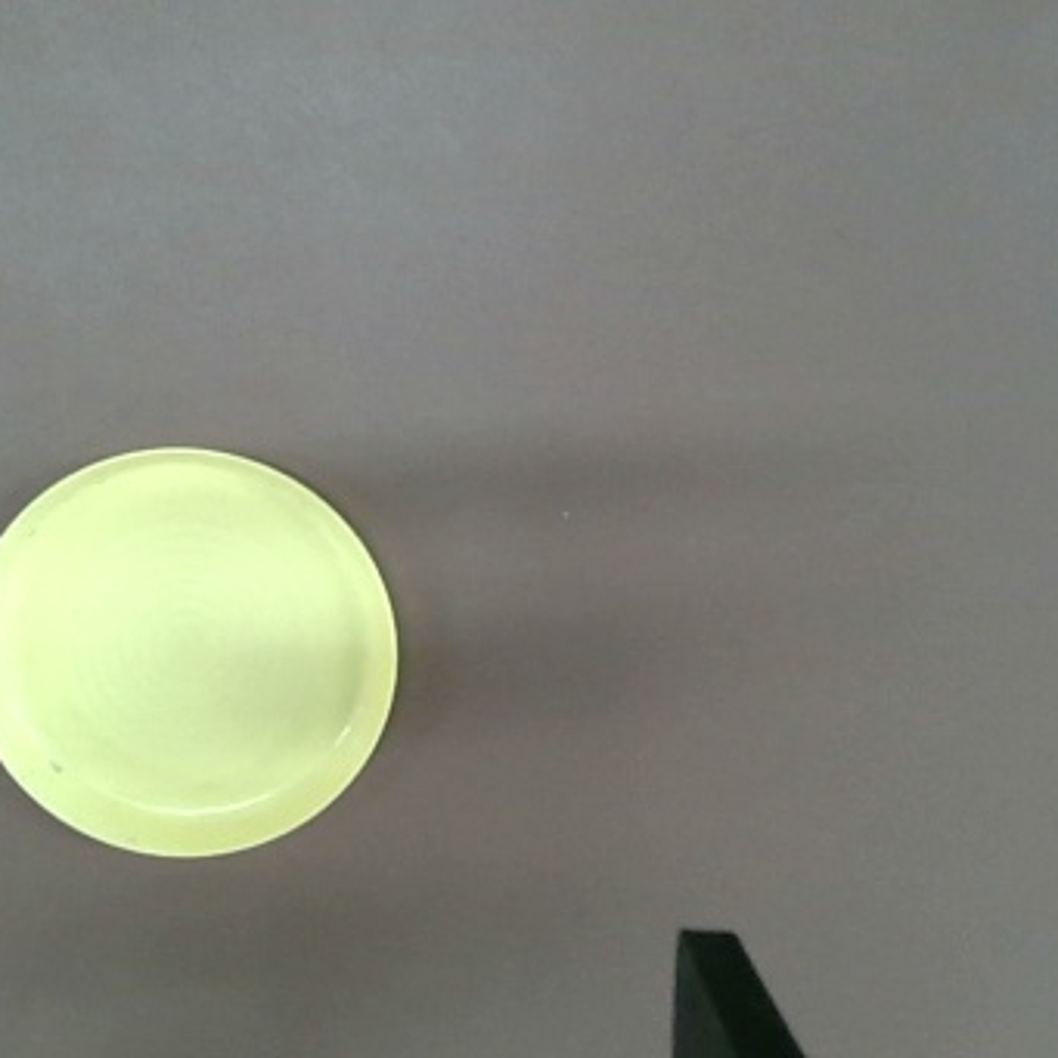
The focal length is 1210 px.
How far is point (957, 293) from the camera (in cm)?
52.5
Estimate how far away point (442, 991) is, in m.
0.575
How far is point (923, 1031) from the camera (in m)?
0.590
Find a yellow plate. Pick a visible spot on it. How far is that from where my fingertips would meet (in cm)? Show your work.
Where the fingertips would meet: pixel (332, 954), depth ≈ 16.4 cm
Yellow plate: pixel (178, 612), depth ≈ 53.0 cm
Forward = object depth − fingertip depth = 53.0 − 16.4 = 36.6 cm
Right of the fingertips ≈ -9.2 cm
Down from the fingertips ≈ -1.7 cm
Total distance = √(forward² + right² + down²) = √(36.6² + (-9.2)² + (-1.7)²) = 37.8 cm
